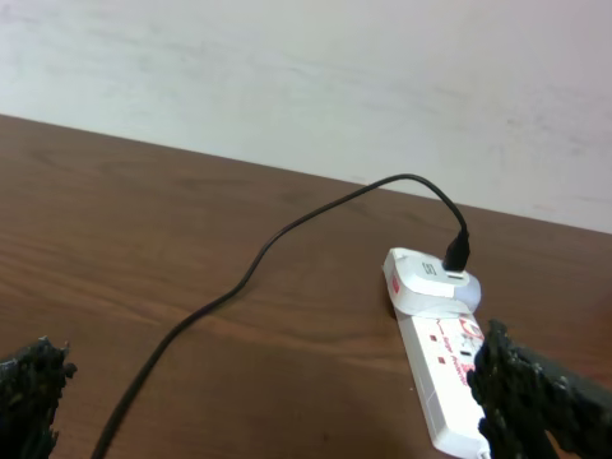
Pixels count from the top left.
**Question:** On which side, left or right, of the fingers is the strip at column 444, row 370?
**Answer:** Right.

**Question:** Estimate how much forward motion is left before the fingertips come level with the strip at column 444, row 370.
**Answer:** 15.1 cm.

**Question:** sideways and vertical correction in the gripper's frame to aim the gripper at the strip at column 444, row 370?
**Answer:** Right: 13.0 cm; down: 14.1 cm.

